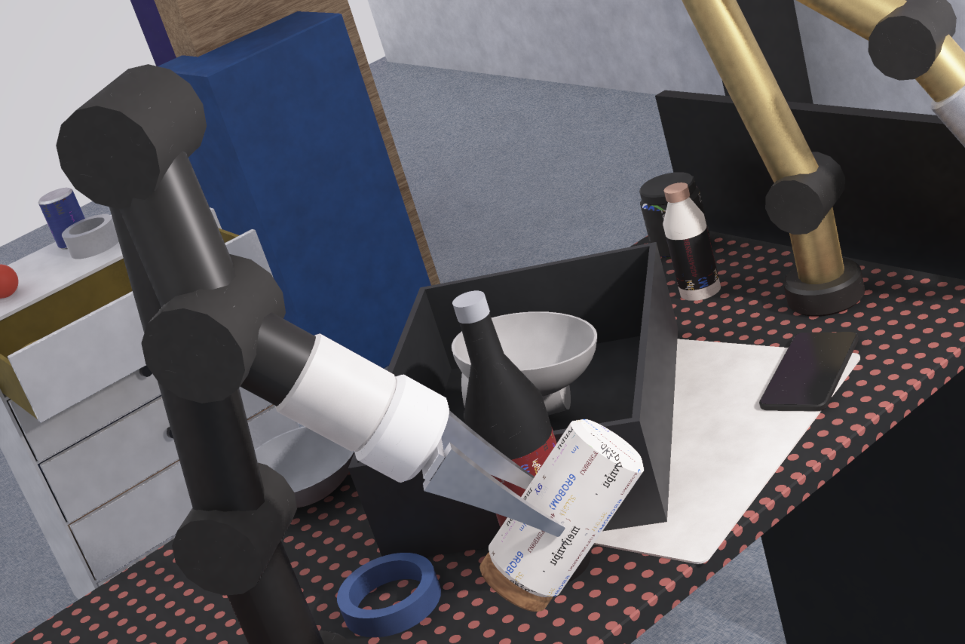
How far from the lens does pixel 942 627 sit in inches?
83.35

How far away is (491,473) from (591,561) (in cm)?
25.5

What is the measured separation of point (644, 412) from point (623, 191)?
3.085 meters

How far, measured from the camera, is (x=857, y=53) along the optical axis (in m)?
4.320

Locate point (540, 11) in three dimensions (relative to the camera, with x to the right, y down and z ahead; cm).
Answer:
(21.7, -116.9, 548.0)

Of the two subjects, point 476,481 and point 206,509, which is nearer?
point 476,481

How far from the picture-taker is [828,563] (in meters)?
2.257

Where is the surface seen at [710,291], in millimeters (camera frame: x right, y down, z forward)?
(288, -39, 1839)

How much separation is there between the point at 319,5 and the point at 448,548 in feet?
8.259

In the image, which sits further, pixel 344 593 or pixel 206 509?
pixel 344 593

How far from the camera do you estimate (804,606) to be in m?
2.364

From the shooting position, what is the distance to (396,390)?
112.9cm

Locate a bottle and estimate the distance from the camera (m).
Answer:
(689, 245), 1.808 m

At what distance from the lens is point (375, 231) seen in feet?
12.283

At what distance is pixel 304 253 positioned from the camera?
3.625 m

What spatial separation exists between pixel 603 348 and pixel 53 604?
6.384ft

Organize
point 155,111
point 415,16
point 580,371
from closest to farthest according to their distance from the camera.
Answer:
point 155,111 → point 580,371 → point 415,16

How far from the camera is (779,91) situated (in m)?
1.647
